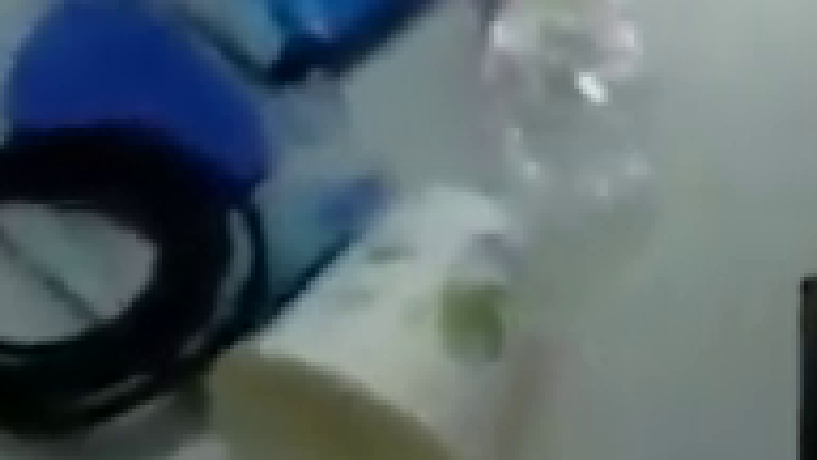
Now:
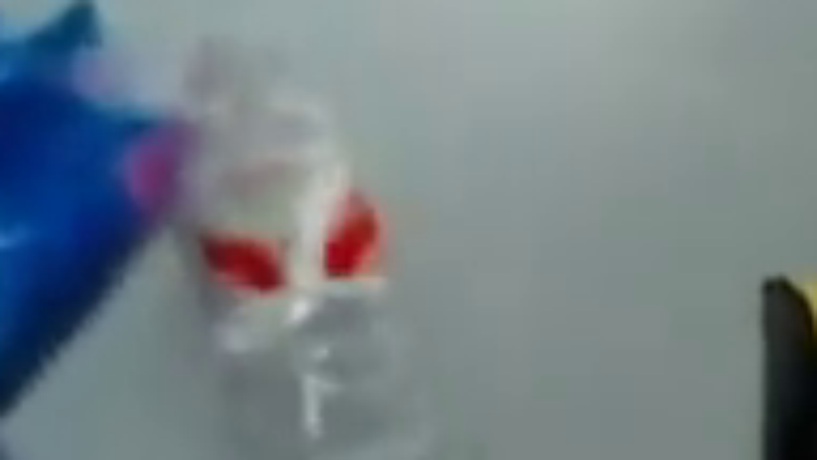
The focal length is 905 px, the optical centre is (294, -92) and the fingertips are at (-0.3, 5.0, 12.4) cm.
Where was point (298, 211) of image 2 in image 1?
out of view
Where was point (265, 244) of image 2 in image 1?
out of view
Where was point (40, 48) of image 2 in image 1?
out of view
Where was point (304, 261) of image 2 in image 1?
out of view
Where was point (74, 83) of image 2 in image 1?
out of view
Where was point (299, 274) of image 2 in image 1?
out of view
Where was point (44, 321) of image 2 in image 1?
[374, 25]
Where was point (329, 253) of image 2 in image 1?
out of view
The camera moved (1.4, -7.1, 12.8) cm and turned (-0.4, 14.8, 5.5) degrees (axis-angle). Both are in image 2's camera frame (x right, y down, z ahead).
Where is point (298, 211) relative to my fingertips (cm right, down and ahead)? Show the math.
Match in image 1: out of view, so can't triangulate
Depth ≈ 21.9 cm
Right of the camera ≈ 0.1 cm
Down from the camera ≈ 7.6 cm
Offset = (right, down, depth) - fingertips = (0.1, 7.6, 21.9) - (-0.3, 5.0, 12.4) = (0.4, 2.6, 9.5) cm
Is that point where the fingertips would close? no
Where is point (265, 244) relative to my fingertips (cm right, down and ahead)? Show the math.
Match in image 1: out of view, so can't triangulate
Depth ≈ 21.0 cm
Right of the camera ≈ -0.7 cm
Down from the camera ≈ 8.2 cm
Offset = (right, down, depth) - fingertips = (-0.7, 8.2, 21.0) - (-0.3, 5.0, 12.4) = (-0.4, 3.2, 8.6) cm
Is that point where the fingertips would close? no
